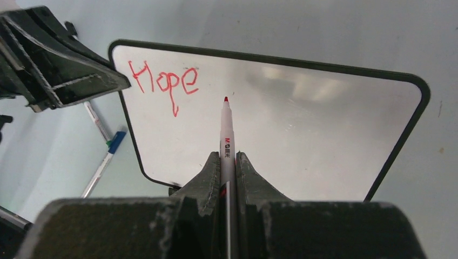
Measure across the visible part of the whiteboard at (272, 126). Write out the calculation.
Actual span ~ 30.1 cm
Edge pixels: (124, 109), (403, 142)
Span in pixels = sqrt((403 - 124)**2 + (142 - 109)**2) = 281 px
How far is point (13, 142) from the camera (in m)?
0.444
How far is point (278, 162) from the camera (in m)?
0.265
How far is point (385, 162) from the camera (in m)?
0.223
